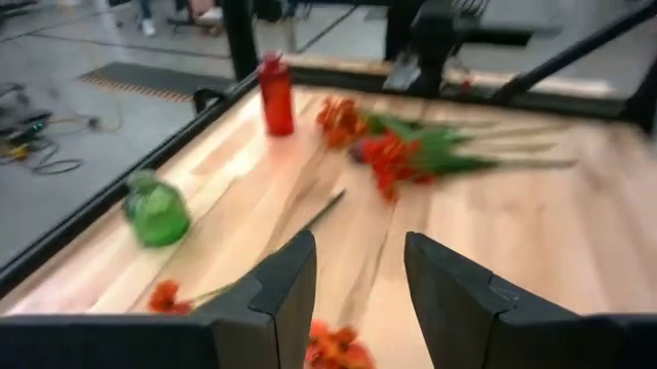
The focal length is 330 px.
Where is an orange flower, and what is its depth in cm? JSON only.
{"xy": [162, 303], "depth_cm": 28.2}
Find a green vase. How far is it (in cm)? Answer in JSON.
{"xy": [154, 205], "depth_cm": 36.7}
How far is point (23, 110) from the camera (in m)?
2.503
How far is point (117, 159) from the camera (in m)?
2.032
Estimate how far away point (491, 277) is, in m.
0.073
